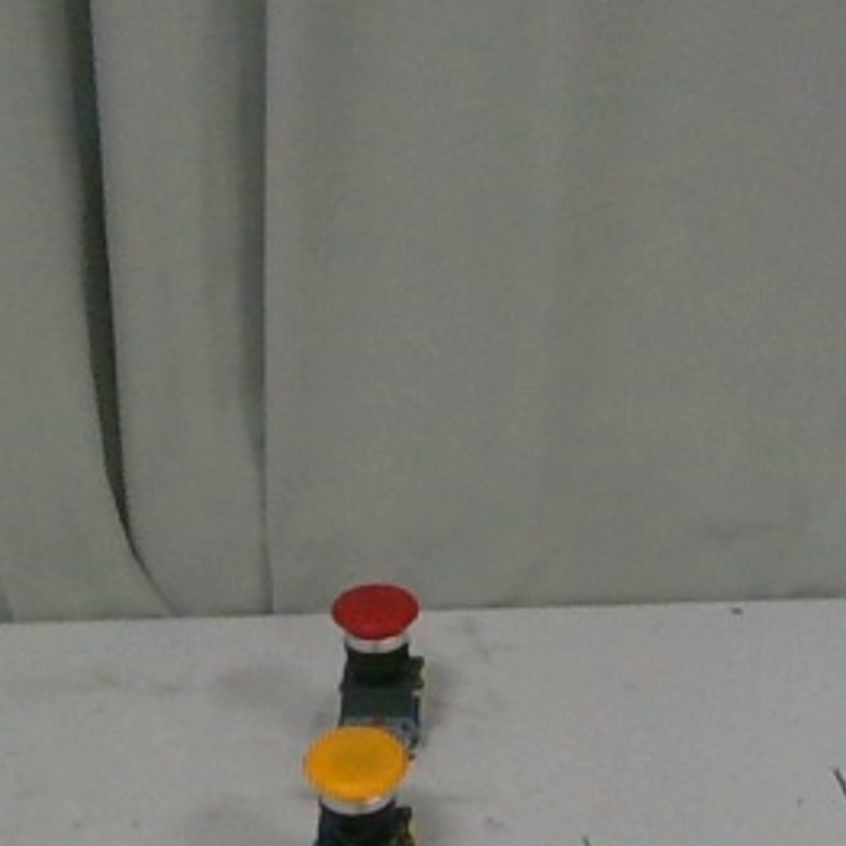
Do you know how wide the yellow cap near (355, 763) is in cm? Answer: 3.7
